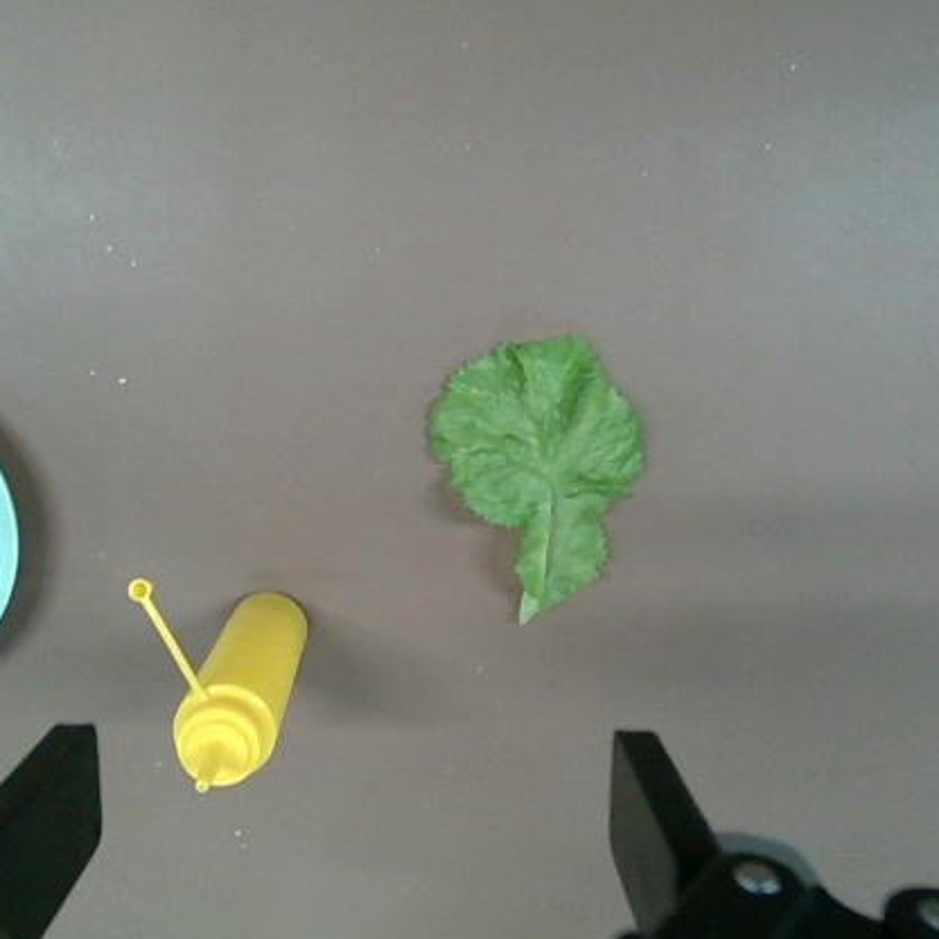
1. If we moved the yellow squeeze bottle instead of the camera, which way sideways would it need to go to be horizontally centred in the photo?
Right
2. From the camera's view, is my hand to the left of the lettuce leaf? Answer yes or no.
Yes
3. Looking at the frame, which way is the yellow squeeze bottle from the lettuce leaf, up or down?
Down
